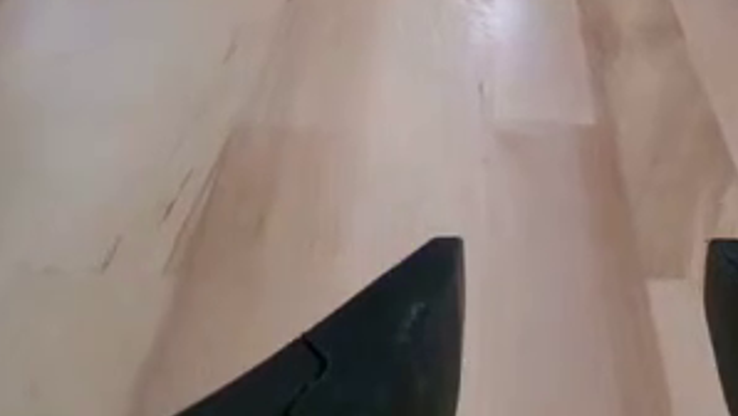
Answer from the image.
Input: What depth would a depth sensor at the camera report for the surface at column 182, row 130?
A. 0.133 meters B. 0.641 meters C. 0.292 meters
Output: C.
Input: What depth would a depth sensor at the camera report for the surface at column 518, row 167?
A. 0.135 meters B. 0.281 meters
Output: B.
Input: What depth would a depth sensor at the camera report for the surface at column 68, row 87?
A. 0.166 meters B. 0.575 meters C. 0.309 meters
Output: C.
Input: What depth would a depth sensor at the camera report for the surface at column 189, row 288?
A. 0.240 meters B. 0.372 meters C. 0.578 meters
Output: A.
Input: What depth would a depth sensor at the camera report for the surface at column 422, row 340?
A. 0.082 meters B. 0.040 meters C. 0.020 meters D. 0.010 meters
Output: A.
